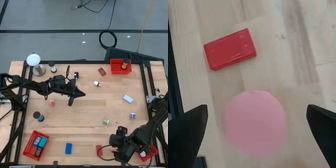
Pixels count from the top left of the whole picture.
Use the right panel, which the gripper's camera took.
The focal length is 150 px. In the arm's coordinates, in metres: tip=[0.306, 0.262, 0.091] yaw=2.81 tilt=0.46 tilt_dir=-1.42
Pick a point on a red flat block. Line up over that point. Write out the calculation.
Red flat block: pixel (230, 49)
Where the gripper would land: (257, 110)
Offset right in the picture ≈ -0.043 m
Offset up in the picture ≈ 0.067 m
Picture right, in the arm's axes = (cos(yaw), sin(yaw)) = (cos(2.81), sin(2.81)) = (-0.946, 0.326)
Picture up, in the arm's axes = (-sin(yaw), cos(yaw)) = (-0.326, -0.946)
Move = offset right × picture right + offset up × picture up = -0.043 × (-0.946, 0.326) + 0.067 × (-0.326, -0.946) = (0.019, -0.077) m
Goal = tip + move = (0.306, 0.262) + (0.019, -0.077) = (0.325, 0.185) m
Distance to move = √(0.019² + (-0.077)²) = 0.079 m
Lined up already (within 0.02 m)? 0.079 ≥ 0.02, so no
